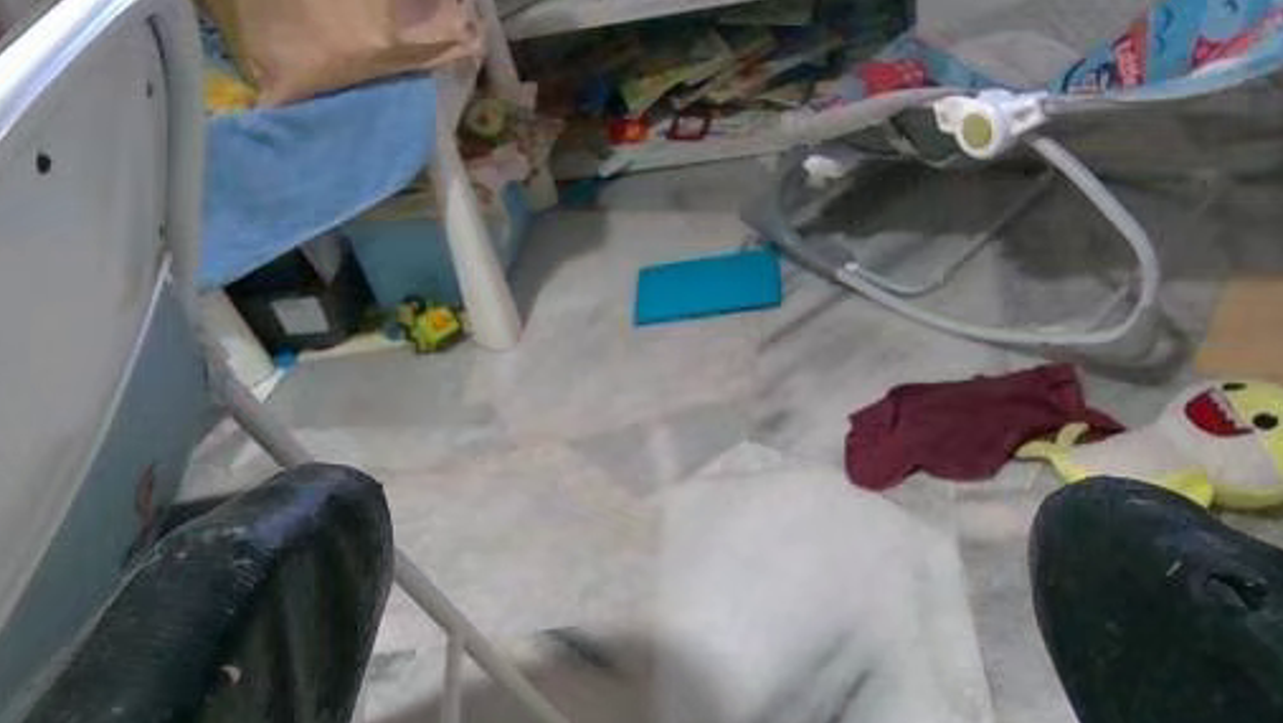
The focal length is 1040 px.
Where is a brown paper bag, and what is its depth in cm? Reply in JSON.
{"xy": [343, 1], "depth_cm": 114.0}
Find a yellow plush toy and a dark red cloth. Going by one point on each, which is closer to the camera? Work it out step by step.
Yellow plush toy: pixel (1238, 445), depth ~ 94.9 cm
Dark red cloth: pixel (957, 432), depth ~ 113.2 cm
Compare the depths: 94.9 < 113.2
Closer to the camera: yellow plush toy
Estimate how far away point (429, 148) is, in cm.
123.4
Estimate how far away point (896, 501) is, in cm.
108.5
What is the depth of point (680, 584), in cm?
106.0
